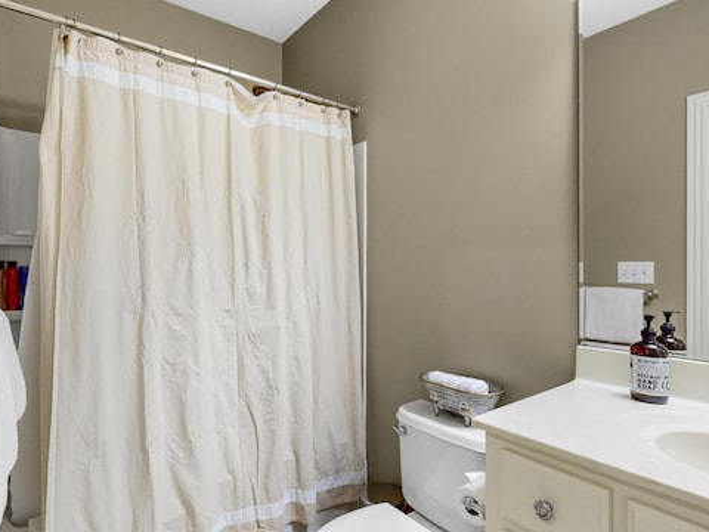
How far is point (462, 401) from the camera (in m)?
1.367
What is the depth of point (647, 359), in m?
1.024
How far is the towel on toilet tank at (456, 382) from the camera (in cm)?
139.8
